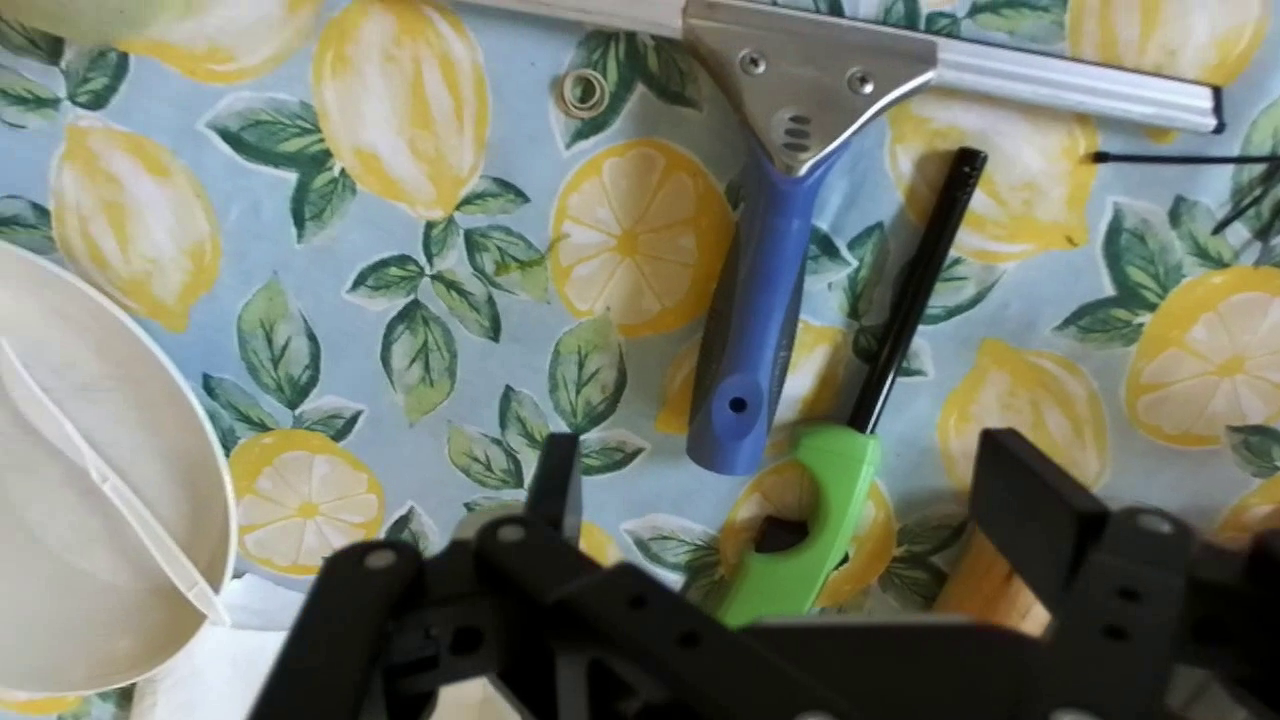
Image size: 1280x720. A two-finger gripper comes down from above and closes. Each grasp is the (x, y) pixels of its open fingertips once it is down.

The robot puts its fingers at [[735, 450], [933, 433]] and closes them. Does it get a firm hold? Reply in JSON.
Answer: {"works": false, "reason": "blocked"}

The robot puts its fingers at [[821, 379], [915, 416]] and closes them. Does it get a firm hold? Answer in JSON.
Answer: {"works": true}

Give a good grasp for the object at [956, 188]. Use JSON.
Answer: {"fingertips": [[824, 389], [905, 419]]}

